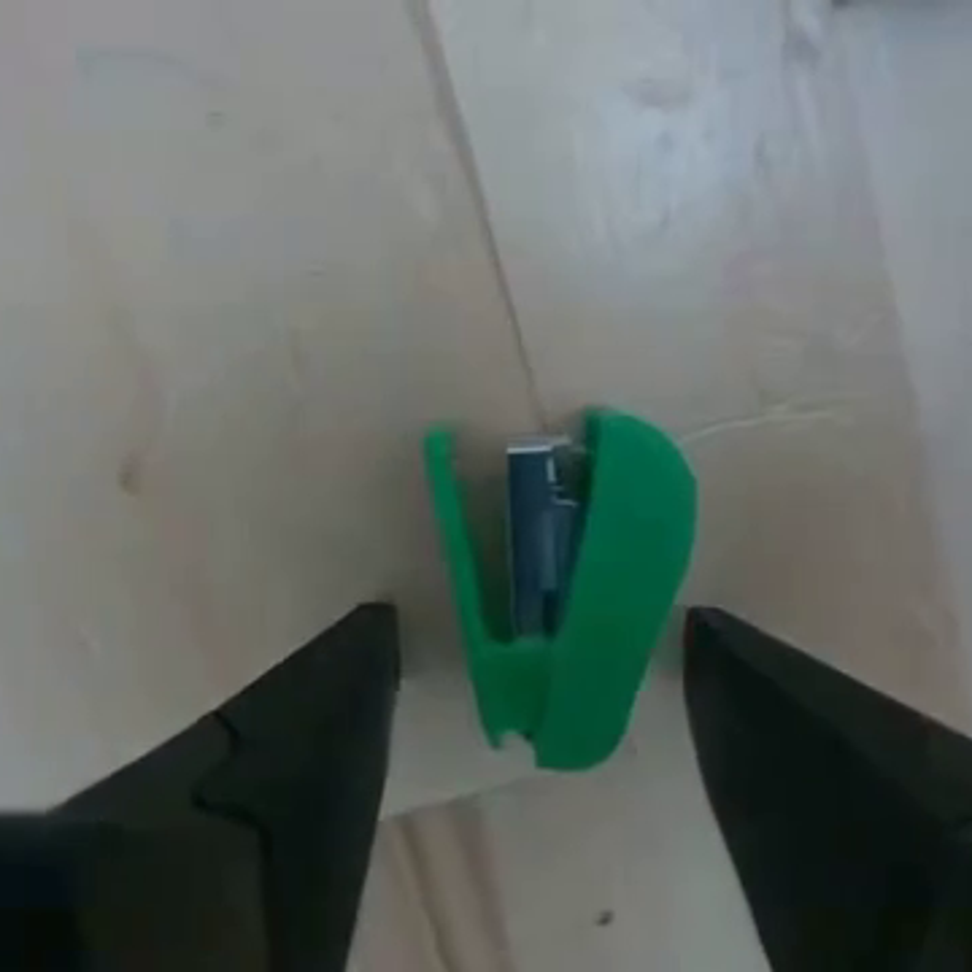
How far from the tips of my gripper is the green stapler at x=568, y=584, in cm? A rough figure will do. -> 2
